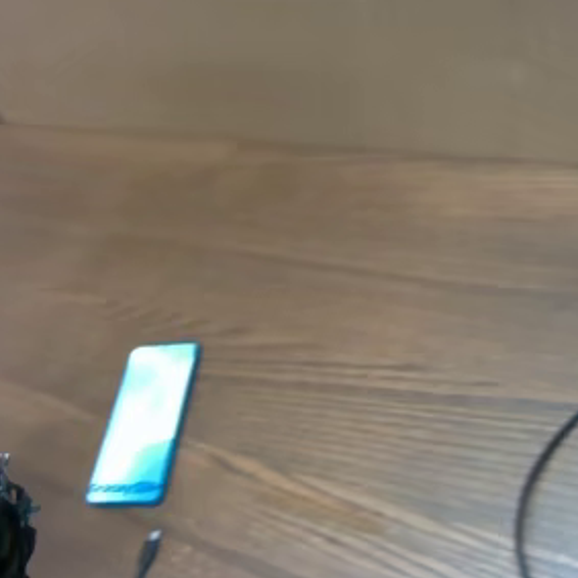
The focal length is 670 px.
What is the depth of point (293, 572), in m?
0.50
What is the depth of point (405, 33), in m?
0.63
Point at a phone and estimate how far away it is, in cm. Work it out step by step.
Location: (133, 464)
Opposite edges: (122, 503), (167, 344)
Apparent size = √((167 - 122)² + (503 - 344)²) = 165 px
Physical size ≈ 15.4 cm
Depth = focal length · physical size / apparent size = 670 · 15.4 / 165 = 62.5 cm
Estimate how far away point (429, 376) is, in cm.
57.5
